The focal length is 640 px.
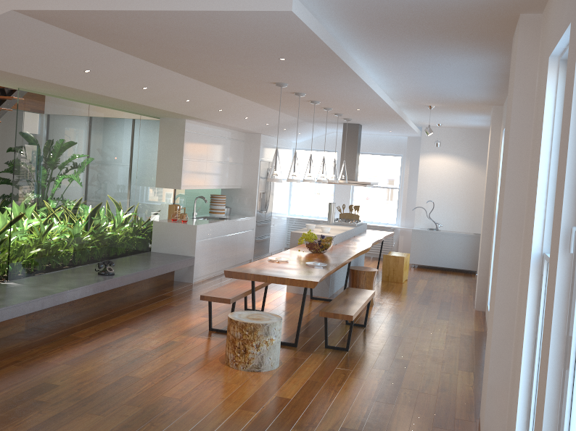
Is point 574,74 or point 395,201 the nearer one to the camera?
point 574,74

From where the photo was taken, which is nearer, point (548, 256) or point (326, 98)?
point (548, 256)

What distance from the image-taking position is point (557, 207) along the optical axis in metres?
2.48

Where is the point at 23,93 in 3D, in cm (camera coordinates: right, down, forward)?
(-259, -120, 624)

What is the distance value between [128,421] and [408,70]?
4.02 meters

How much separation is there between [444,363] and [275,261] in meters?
1.95

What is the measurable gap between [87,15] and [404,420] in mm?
3392

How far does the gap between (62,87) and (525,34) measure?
4.02 metres

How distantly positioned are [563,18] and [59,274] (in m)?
5.70

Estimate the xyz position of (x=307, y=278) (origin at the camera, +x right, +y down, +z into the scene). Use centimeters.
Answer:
(18, 57, 581)

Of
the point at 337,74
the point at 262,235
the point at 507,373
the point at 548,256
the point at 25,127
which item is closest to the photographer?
the point at 548,256

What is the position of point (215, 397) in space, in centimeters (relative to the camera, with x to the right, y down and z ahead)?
(-52, 130, 465)

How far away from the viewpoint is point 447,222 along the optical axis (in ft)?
40.7

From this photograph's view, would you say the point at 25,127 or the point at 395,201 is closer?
the point at 25,127

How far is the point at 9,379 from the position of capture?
4.68m

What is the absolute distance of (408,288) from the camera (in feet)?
32.3

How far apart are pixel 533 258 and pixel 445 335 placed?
3936mm

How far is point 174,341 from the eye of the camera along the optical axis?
19.7 feet

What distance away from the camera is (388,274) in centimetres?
1034

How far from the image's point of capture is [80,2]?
3.80m

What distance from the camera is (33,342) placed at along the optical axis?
564 centimetres

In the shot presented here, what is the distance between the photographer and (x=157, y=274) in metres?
7.89

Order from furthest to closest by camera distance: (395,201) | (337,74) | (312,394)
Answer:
1. (395,201)
2. (337,74)
3. (312,394)
